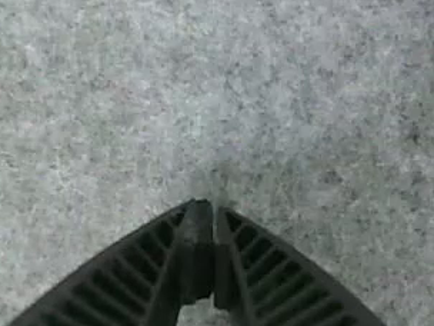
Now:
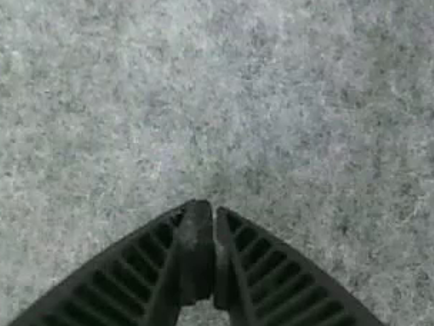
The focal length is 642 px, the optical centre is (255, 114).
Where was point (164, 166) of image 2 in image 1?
[204, 120]
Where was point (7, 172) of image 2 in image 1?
[51, 165]
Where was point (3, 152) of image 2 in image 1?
[42, 146]
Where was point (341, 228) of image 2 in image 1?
[411, 137]
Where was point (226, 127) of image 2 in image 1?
[258, 64]
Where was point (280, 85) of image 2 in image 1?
[305, 2]
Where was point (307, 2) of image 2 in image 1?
out of view
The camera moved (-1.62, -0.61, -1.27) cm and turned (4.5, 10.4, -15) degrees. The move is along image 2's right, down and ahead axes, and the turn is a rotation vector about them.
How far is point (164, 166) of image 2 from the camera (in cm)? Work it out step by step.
Match in image 1: (204, 120)
Lens distortion: small
Corrected for the turn = (204, 120) rotated by (-4.5, -10.4, 15) degrees = (78, 142)
Disparity in x = 78 - 164 = -86 px
Pixels from centre = 78 - 255 = -177 px
Depth = (focal length · move right - pixels from centre · move ahead) / disparity = (642 · (-1.62) - (-177) · (-1.27)) / (-86) = (-1040.04 - 224.79) / (-86) = -1264.83 / (-86) = 14.7 cm
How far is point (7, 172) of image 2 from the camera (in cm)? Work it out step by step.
Match in image 1: (51, 165)
Lens distortion: small
Corrected for the turn = (51, 165) rotated by (-4.5, -10.4, 15) degrees = (-101, 146)
Disparity in x = -101 - 7 = -108 px
Pixels from centre = -101 - 255 = -356 px
Depth = (focal length · move right - pixels from centre · move ahead) / disparity = (642 · (-1.62) - (-356) · (-1.27)) / (-108) = (-1040.04 - 452.12) / (-108) = -1492.16 / (-108) = 13.8 cm
